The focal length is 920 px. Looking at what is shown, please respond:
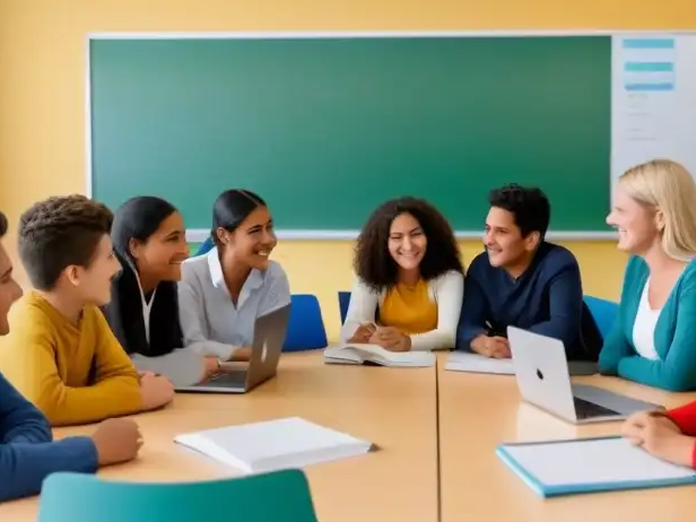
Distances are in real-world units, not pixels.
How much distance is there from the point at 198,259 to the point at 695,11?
268 cm

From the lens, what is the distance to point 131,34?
452cm

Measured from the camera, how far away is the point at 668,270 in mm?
2532

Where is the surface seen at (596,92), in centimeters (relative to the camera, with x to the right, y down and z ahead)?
(119, -81, 431)

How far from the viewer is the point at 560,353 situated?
190 cm

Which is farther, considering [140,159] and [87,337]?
[140,159]

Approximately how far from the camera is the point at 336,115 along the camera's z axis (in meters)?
4.48

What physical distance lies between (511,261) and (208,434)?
160 cm

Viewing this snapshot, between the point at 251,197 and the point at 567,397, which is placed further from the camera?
the point at 251,197

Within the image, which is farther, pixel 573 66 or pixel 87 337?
pixel 573 66

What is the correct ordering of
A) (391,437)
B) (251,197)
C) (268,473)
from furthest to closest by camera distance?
(251,197) → (391,437) → (268,473)

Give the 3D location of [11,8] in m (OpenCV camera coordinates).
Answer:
(-1.63, -1.23, 4.60)

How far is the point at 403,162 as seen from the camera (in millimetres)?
4483

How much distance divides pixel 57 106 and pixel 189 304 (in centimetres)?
207

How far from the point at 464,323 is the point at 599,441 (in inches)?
54.8

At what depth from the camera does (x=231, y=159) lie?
179 inches

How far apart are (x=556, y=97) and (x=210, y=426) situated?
293 cm

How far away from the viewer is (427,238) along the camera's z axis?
334 centimetres

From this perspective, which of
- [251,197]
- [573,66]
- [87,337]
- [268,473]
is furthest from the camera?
[573,66]

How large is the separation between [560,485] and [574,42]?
325 centimetres

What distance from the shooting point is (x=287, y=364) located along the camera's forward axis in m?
2.78

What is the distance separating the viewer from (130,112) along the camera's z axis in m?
4.57

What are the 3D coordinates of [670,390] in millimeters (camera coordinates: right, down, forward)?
(829, 333, 2305)
